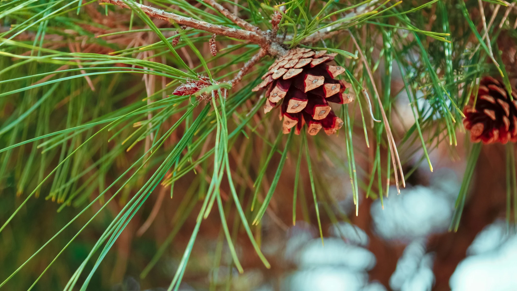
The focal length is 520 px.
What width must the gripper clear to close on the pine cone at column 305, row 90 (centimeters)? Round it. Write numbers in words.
five centimetres
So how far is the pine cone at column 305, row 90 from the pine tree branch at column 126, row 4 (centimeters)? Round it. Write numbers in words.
eleven centimetres
